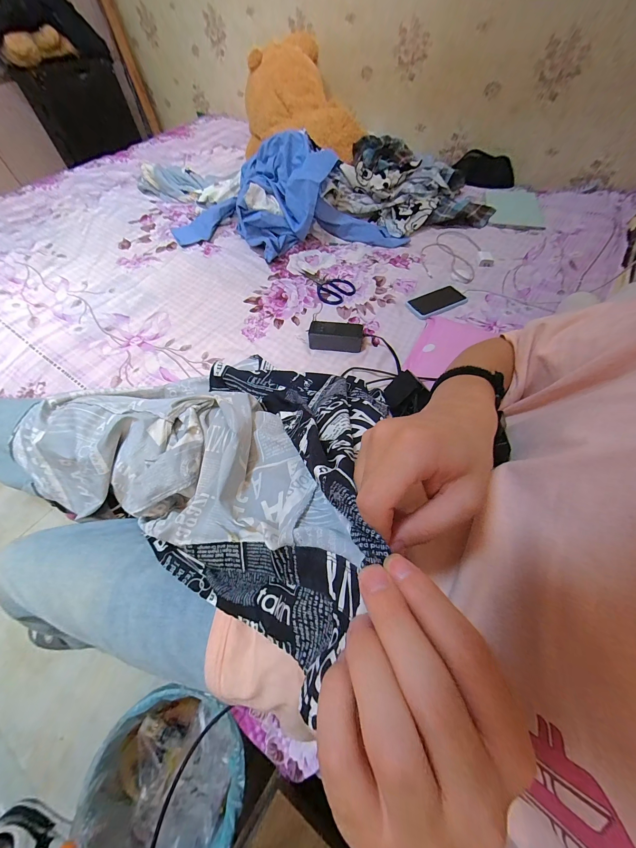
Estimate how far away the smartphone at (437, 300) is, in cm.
80.1
